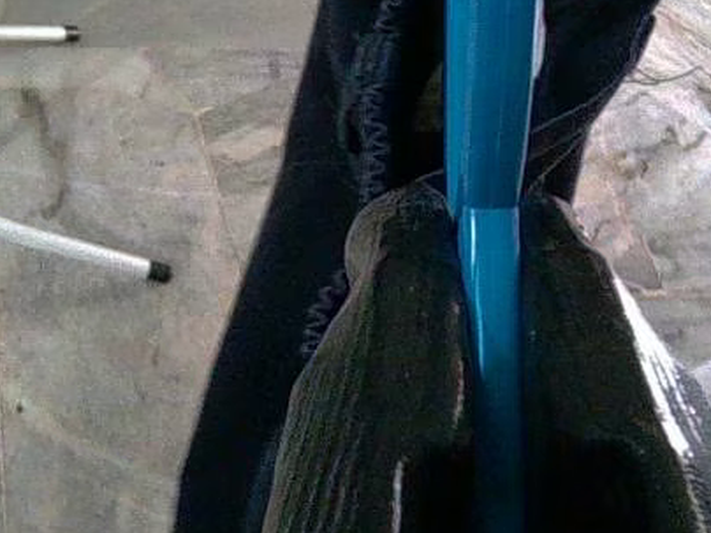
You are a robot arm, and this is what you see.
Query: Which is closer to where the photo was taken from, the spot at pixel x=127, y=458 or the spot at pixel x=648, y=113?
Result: spot at pixel x=127, y=458
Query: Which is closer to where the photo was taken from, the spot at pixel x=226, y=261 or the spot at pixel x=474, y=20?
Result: spot at pixel x=474, y=20
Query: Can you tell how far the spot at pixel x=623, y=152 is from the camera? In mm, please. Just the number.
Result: 1257
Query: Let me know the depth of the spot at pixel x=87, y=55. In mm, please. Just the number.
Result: 1271
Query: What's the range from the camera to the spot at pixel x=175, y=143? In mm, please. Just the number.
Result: 1169
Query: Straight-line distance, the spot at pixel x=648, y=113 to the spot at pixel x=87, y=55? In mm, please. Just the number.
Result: 1040
